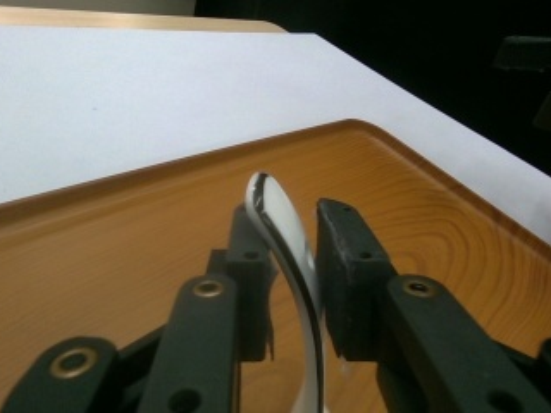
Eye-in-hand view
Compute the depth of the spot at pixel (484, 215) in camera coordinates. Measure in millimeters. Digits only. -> 342
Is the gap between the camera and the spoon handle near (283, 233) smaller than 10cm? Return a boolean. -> True
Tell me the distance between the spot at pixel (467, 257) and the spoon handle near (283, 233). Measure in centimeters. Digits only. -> 25.4
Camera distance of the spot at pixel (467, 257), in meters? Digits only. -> 0.289
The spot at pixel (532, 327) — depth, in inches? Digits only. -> 10.0
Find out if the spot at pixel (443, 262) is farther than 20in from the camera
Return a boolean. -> False
